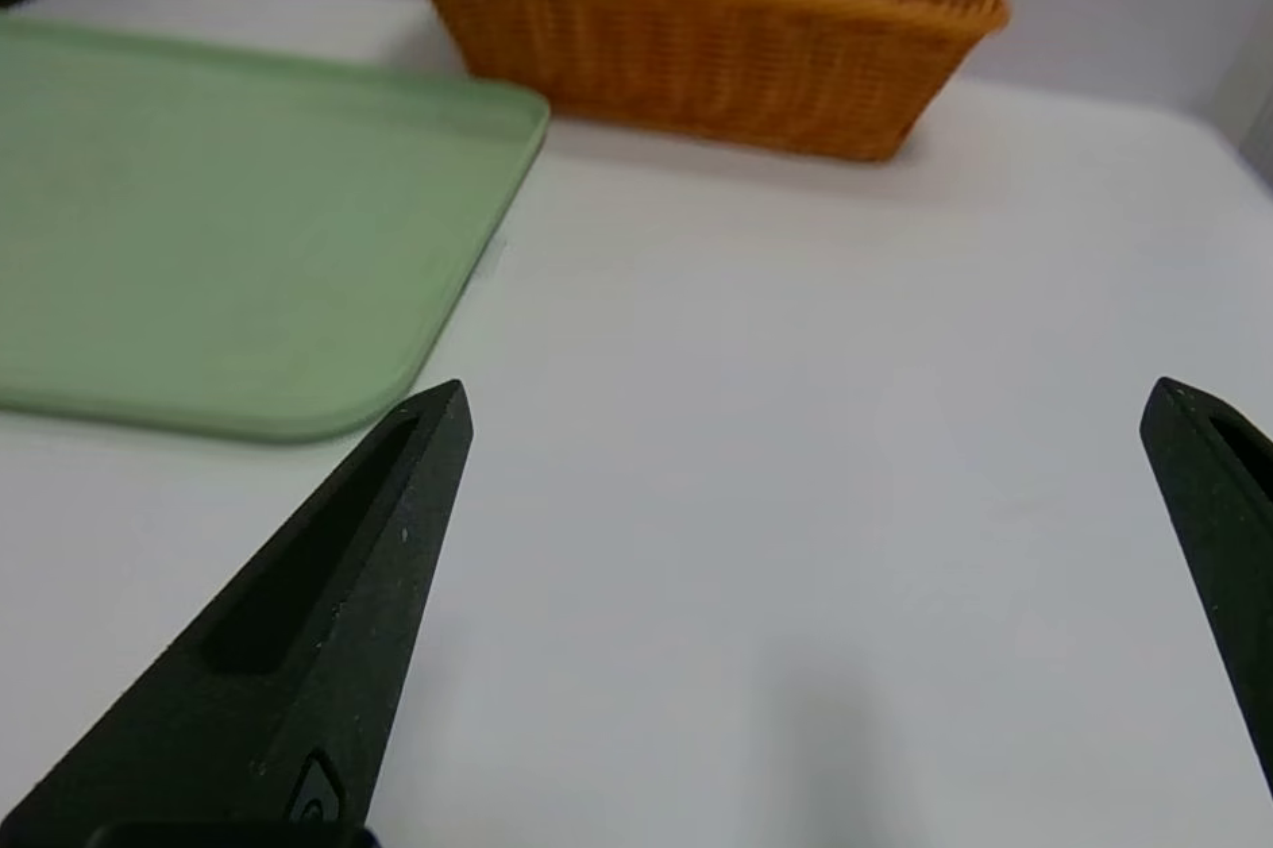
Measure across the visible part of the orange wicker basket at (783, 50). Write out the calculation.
Physical span: about 23.9 cm
Edge pixels: (465, 57), (963, 57)
Apparent span = 963 - 465 = 498 px
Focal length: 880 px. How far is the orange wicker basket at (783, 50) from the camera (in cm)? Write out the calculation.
Distance = focal length * physical span / apparent span = 880 * 23.9 / 498 = 42.2 cm
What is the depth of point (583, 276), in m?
0.343
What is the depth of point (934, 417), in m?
0.304
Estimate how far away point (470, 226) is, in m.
0.354
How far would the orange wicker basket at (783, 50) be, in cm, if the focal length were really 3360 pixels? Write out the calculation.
Distance = focal length * physical span / apparent span = 3360 * 23.9 / 498 = 161.3 cm
